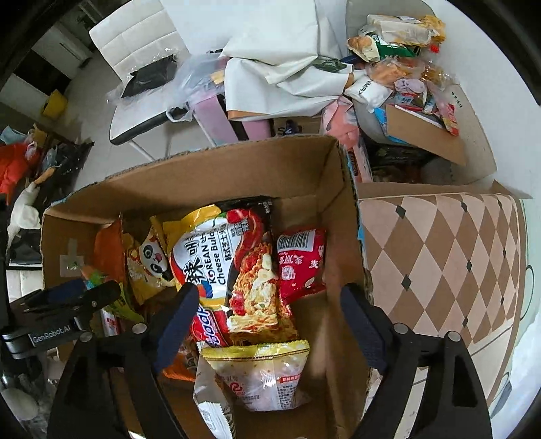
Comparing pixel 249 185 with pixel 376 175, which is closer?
pixel 249 185

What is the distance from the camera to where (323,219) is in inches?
6.93

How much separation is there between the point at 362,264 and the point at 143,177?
148mm

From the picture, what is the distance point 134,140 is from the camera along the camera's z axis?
104.6 centimetres

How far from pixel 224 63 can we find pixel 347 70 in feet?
1.225

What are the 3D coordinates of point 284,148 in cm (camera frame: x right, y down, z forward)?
(0.9, -4.7, 11.3)

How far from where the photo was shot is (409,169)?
27.18 inches

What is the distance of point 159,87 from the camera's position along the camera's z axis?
0.591m

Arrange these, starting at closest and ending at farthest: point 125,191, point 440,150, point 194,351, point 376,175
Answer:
1. point 125,191
2. point 194,351
3. point 440,150
4. point 376,175

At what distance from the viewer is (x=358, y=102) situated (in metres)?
0.503

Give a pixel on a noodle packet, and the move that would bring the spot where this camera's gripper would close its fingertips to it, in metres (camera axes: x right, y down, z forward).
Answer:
[233, 267], offset (-0.030, -0.007, 0.036)

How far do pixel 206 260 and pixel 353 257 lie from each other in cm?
11.7

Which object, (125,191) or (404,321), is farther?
(404,321)

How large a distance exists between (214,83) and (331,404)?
0.714 meters

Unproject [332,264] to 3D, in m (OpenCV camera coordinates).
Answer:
(0.049, 0.027, 0.155)

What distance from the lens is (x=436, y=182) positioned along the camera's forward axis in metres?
0.589

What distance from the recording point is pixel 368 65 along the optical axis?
0.434 m

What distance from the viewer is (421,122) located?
443mm
